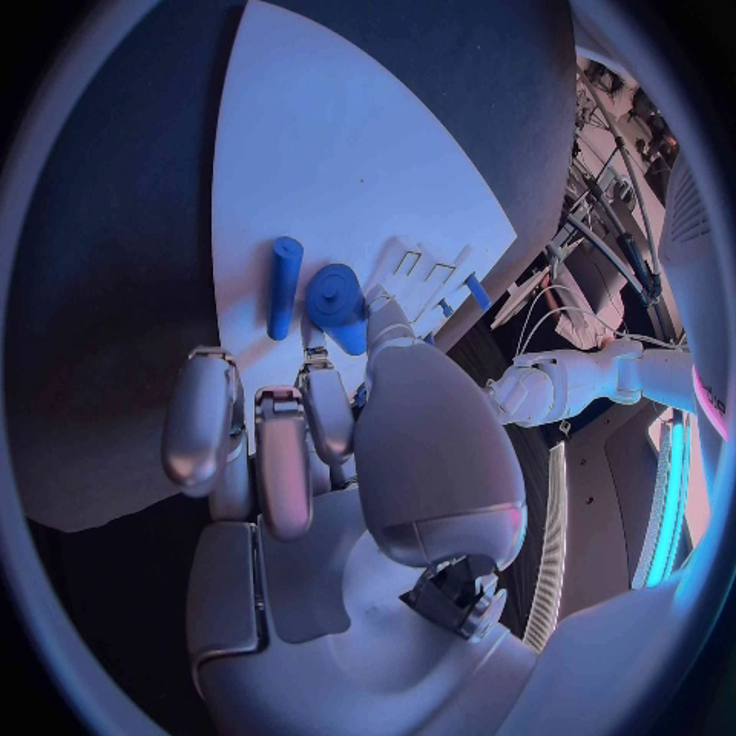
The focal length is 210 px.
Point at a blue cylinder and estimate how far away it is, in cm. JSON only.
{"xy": [287, 253], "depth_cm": 8.1}
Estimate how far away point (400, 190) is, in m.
0.101
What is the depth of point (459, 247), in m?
0.187
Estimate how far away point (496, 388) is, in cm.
33.1
